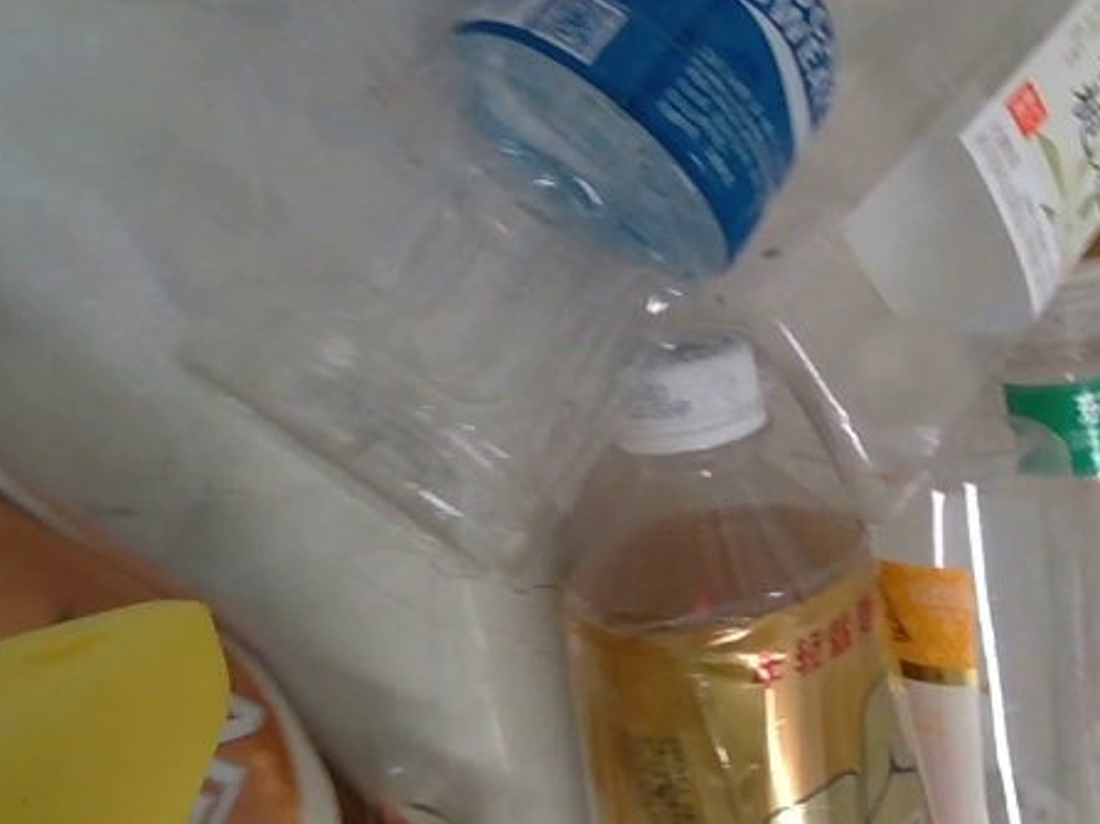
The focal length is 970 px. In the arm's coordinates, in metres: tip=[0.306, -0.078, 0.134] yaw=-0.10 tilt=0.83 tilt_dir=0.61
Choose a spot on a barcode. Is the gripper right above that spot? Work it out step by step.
Barcode: at (577, 23)
Going straight down, the gripper lands at: (311, 497)
Gap right in the image ≈ 0.024 m
Gap up in the image ≈ 0.082 m
Image right, in the arm's axes = (cos(yaw), sin(yaw)) = (cos(-0.10), sin(-0.10)) = (0.995, -0.100)
Image up, in the arm's axes = (-sin(yaw), cos(yaw)) = (0.100, 0.995)
Move = gap right * image right + gap up * image up = 0.024 * (0.995, -0.100) + 0.082 * (0.100, 0.995) = (0.032, 0.079) m
Target = tip + move = (0.306, -0.078) + (0.032, 0.079) = (0.338, 0.001) m
Distance to move = sqrt(0.032^2 + 0.079^2) = 0.085 m
Lined up (within 0.02 m)? 0.085 >= 0.02, so no
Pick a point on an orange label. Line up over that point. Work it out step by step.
Orange label: at (926, 601)
Going straight down, the gripper lands at: (311, 497)
Gap right in the image ≈ 0.129 m
Gap up in the image ≈ -0.033 m
Image right, in the arm's axes = (cos(yaw), sin(yaw)) = (cos(-0.10), sin(-0.10)) = (0.995, -0.100)
Image up, in the arm's axes = (-sin(yaw), cos(yaw)) = (0.100, 0.995)
Move = gap right * image right + gap up * image up = 0.129 * (0.995, -0.100) + (-0.033) * (0.100, 0.995) = (0.125, -0.046) m
Target = tip + move = (0.306, -0.078) + (0.125, -0.046) = (0.431, -0.124) m
Distance to move = sqrt(0.125^2 + (-0.046)^2) = 0.133 m
Lined up already (within 0.02 m)? 0.133 >= 0.02, so no
